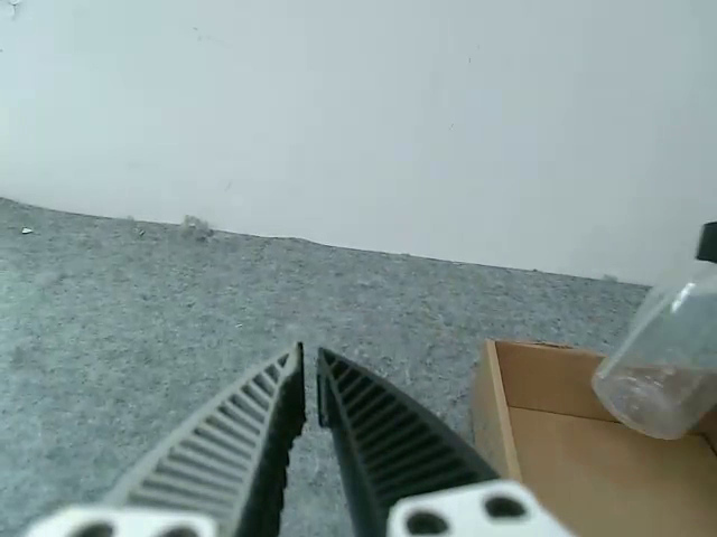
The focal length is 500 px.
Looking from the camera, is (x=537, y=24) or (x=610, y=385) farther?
(x=537, y=24)

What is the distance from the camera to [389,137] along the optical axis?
0.445 m

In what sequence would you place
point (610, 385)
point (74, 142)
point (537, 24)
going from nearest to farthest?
point (610, 385), point (537, 24), point (74, 142)

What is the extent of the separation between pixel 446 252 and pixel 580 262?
0.129m

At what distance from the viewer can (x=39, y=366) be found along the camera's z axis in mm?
325

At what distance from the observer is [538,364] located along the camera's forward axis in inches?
12.12

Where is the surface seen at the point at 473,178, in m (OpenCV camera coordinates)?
(0.106, -0.084, 0.458)

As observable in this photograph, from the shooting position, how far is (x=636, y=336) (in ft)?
0.667

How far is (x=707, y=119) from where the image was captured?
412 mm

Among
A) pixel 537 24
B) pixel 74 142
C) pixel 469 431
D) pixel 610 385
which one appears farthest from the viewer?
pixel 74 142

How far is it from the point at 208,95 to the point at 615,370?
38.3 cm

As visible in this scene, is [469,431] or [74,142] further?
[74,142]

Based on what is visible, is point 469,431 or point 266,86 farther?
point 266,86

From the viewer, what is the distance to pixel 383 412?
102 millimetres

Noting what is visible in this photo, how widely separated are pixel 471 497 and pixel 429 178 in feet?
1.335

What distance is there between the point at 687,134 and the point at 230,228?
416mm

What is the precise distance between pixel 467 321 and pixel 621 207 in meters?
0.185

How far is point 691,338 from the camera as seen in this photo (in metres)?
0.188

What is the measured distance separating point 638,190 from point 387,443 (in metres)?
0.443

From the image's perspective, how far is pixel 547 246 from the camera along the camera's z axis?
485 millimetres

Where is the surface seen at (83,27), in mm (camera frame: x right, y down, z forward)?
(-228, -204, 422)

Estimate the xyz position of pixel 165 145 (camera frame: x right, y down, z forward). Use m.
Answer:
(-0.177, -0.116, 0.468)

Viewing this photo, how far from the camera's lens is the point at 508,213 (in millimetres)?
471
